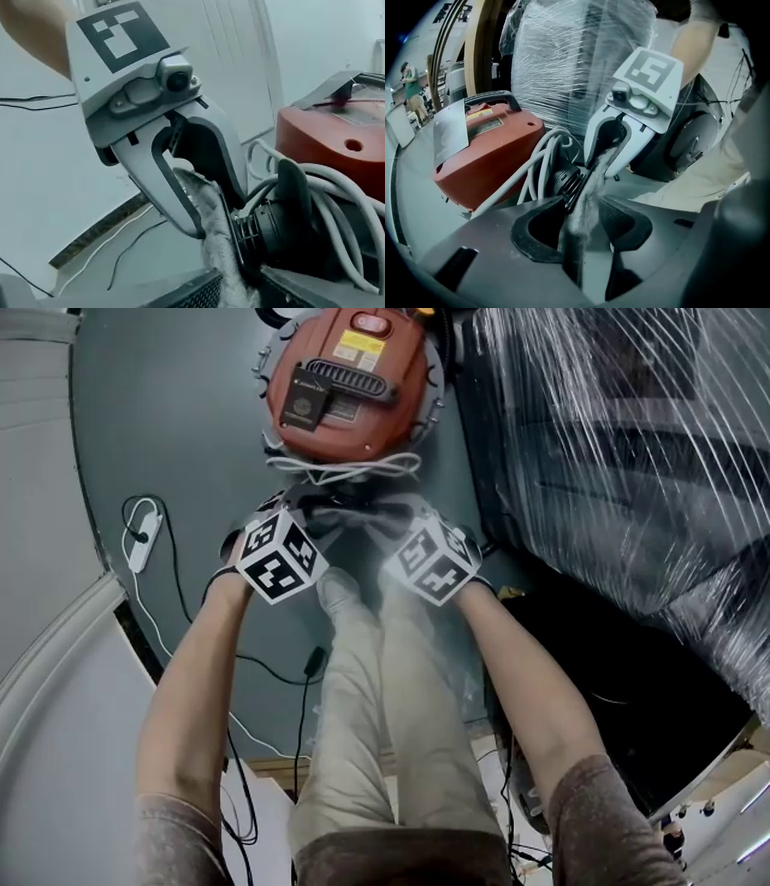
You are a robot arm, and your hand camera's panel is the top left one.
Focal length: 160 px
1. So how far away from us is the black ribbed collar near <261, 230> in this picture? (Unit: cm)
approx. 10 cm
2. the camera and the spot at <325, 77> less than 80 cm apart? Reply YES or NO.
NO
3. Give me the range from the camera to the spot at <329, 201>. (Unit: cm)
approx. 7 cm
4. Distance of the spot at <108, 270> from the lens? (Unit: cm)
approx. 63 cm
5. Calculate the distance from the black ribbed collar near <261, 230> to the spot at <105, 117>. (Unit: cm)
approx. 14 cm
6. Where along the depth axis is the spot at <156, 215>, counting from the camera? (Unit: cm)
approx. 81 cm
